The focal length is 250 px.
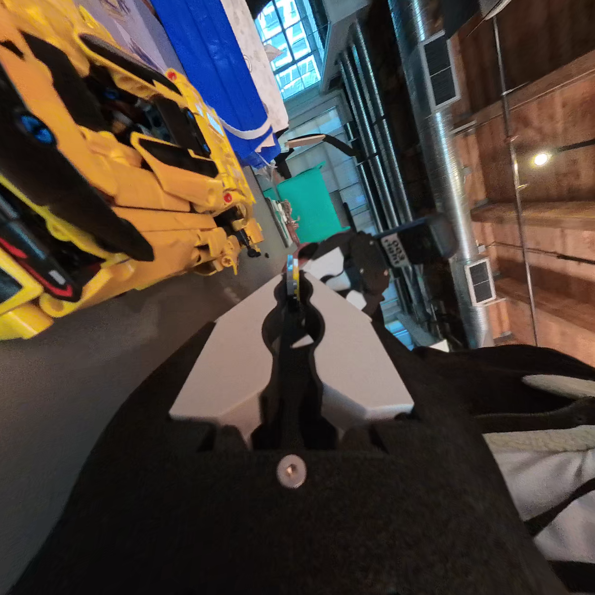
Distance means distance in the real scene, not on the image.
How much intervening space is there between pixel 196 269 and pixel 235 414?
0.13 metres

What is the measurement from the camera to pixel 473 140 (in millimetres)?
3473

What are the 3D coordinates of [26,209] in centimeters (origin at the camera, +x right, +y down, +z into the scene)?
(-6.6, -2.2, 6.1)

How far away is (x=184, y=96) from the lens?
0.414 ft

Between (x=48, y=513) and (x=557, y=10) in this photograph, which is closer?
(x=48, y=513)

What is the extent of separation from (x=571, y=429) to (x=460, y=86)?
4.58 meters

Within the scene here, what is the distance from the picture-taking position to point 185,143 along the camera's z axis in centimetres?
11.6

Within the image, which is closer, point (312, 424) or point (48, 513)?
point (48, 513)

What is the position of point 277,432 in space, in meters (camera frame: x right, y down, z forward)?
(-0.017, 0.112, 0.206)

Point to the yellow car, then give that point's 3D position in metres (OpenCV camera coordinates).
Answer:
(106, 180), at (-0.054, -0.033, 0.071)

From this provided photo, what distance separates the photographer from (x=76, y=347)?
3.80 inches

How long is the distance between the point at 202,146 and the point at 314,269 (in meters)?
0.14

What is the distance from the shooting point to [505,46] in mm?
2628

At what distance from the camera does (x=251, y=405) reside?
0.07 metres

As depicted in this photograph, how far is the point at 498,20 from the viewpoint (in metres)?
2.60

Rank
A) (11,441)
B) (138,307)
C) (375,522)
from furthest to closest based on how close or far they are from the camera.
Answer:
(138,307) → (11,441) → (375,522)

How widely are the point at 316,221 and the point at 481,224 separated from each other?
3.71 metres

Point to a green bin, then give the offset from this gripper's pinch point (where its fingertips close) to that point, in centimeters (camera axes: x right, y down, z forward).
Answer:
(309, 206), offset (6.5, -50.0, 125.5)

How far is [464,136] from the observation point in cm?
346.6
